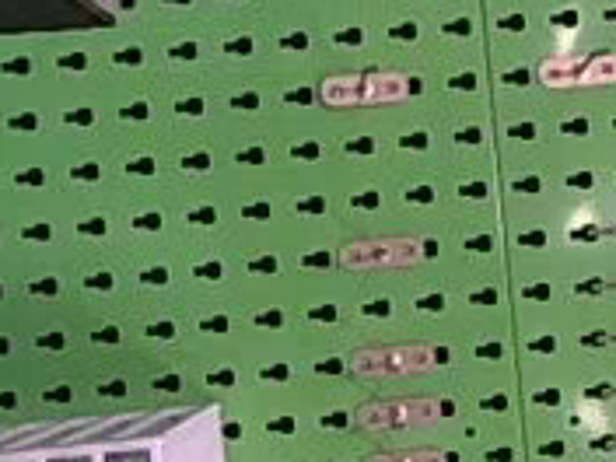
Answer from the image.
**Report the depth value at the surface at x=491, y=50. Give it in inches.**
27.2

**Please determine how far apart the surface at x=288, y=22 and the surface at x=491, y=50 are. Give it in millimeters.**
185

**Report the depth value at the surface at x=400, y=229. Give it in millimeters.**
698

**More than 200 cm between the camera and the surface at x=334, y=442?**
Nope

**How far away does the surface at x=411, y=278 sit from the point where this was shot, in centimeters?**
69.4

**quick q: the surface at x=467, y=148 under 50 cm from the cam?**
Nope

